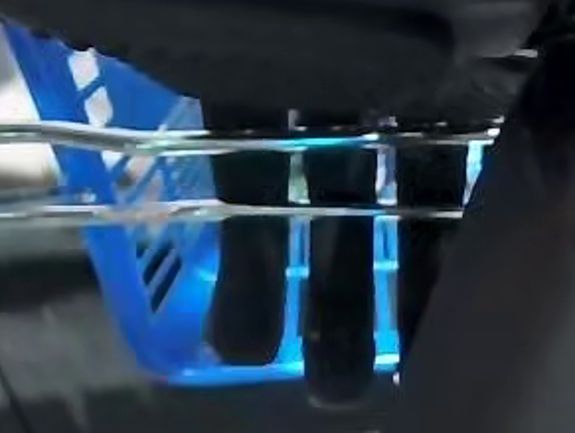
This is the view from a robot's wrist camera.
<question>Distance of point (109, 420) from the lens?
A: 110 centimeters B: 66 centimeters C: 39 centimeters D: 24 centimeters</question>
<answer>B</answer>
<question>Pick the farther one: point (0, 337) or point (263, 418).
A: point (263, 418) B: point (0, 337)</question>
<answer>A</answer>
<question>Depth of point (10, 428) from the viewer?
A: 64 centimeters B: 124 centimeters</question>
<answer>A</answer>
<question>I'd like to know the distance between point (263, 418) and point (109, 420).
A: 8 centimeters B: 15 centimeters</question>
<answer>B</answer>
